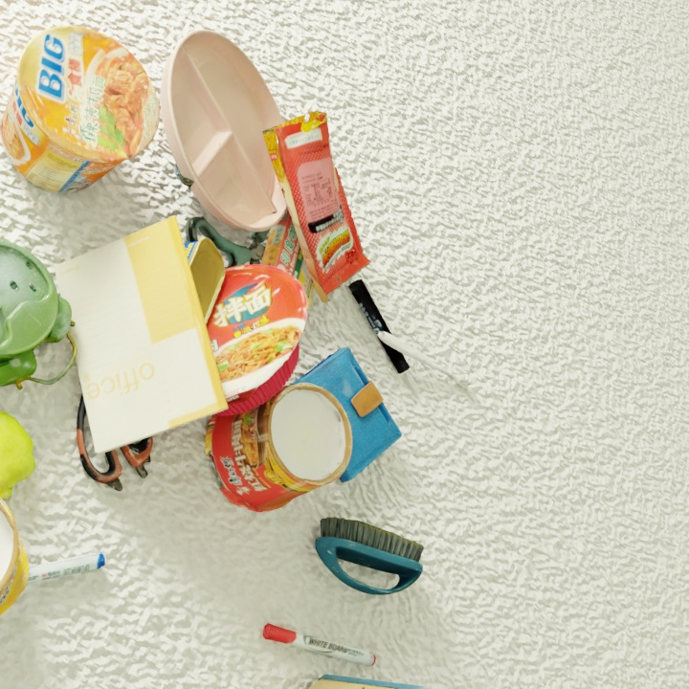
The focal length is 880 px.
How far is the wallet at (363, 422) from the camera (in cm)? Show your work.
Edges: (318, 364), (373, 461)
Real size across the line of sight ≈ 13.3 cm
Apparent size = sqrt((373 - 318)^2 + (461 - 364)^2) = 112 px
Depth = focal length * real size / apparent size = 880 * 13.3 / 112 = 104.5 cm
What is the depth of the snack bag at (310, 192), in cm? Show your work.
Edges: (293, 118), (343, 284)
Real size across the line of sight ≈ 20.5 cm
Apparent size = sqrt((343 - 293)^2 + (284 - 118)^2) = 173 px
Depth = focal length * real size / apparent size = 880 * 20.5 / 173 = 104.3 cm
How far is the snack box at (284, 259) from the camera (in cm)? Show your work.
Edges: (282, 219), (309, 299)
Real size across the line of sight ≈ 10.3 cm
Apparent size = sqrt((309 - 282)^2 + (299 - 219)^2) = 84 px
Depth = focal length * real size / apparent size = 880 * 10.3 / 84 = 107.9 cm
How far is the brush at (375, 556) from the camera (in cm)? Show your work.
Edges: (316, 540), (418, 577)
Real size across the line of sight ≈ 12.4 cm
Apparent size = sqrt((418 - 316)^2 + (577 - 540)^2) = 109 px
Depth = focal length * real size / apparent size = 880 * 12.4 / 109 = 100.1 cm
